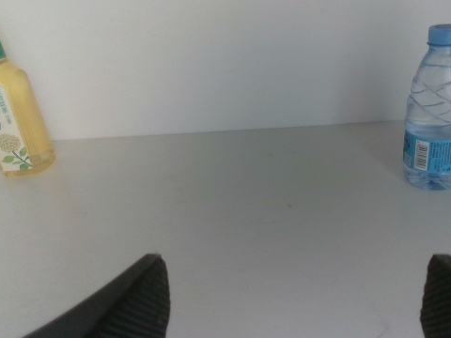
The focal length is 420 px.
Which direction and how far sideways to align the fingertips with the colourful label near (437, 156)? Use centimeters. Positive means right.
+15.3
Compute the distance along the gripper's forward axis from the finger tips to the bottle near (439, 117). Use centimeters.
30.3
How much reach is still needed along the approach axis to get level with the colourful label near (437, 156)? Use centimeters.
30.1
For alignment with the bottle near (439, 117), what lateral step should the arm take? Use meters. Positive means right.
+0.151
